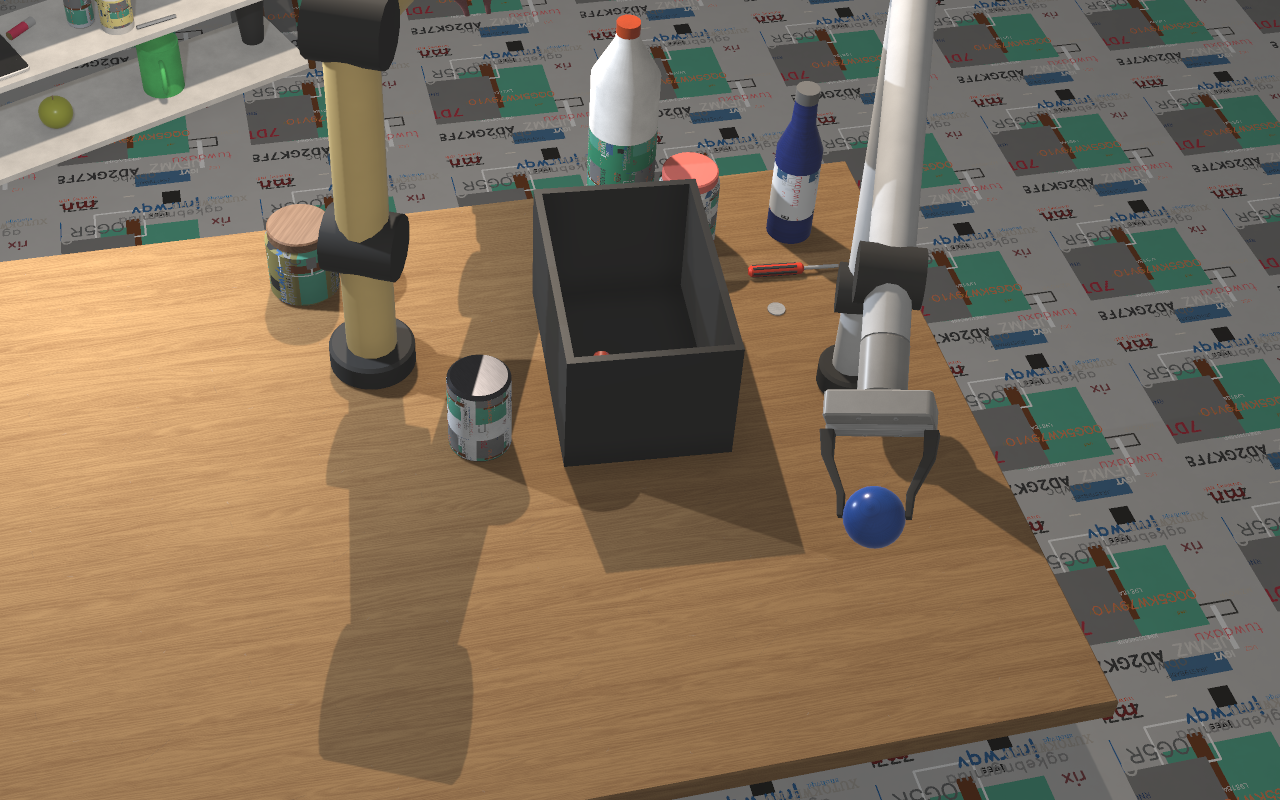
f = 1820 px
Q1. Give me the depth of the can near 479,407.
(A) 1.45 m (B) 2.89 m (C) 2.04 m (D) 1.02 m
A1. C

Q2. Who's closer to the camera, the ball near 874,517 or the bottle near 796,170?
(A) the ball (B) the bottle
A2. A

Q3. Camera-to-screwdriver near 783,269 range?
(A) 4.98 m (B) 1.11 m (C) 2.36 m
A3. C

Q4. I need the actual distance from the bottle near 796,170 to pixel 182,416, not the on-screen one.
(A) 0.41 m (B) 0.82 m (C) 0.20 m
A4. B

